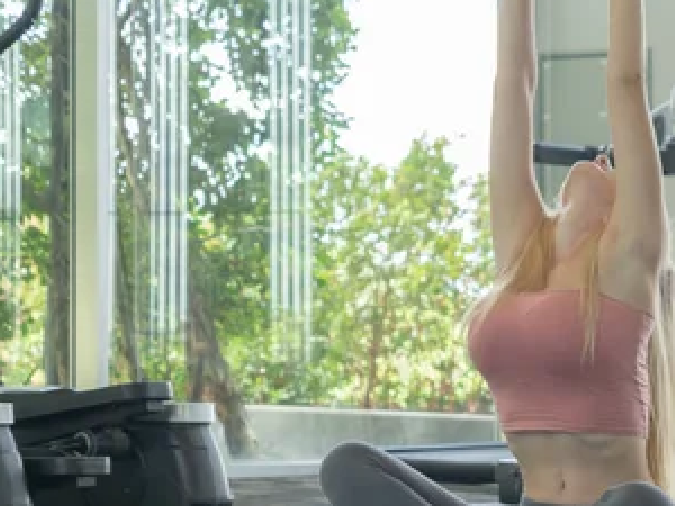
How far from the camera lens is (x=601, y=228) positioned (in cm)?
341

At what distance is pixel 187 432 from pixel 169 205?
257 cm

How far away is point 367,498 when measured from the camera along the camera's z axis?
136 inches

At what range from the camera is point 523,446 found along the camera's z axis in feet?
11.2

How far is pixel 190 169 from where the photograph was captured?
7.99 metres

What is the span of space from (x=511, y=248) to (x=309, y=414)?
16.4ft

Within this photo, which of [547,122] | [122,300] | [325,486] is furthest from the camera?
[547,122]

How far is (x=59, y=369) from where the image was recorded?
302 inches

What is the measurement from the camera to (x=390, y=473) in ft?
11.4

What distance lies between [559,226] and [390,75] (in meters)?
5.30

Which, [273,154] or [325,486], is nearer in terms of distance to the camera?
[325,486]

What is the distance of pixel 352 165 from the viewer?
28.1ft

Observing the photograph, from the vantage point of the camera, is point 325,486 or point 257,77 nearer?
point 325,486

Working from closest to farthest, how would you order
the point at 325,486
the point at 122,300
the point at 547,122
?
the point at 325,486 < the point at 122,300 < the point at 547,122

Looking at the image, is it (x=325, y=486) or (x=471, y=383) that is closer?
(x=325, y=486)

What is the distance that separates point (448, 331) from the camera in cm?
891

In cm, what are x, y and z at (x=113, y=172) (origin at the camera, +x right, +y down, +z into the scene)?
(-80, -29, 778)

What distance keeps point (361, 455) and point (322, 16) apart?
16.7 feet

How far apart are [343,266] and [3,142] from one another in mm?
1619

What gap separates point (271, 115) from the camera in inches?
324

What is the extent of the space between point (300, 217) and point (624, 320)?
5.06 metres

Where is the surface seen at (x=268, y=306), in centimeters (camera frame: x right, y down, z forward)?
(-26, 21, 824)

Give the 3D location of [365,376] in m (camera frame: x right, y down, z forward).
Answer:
(0.11, 0.49, 8.58)
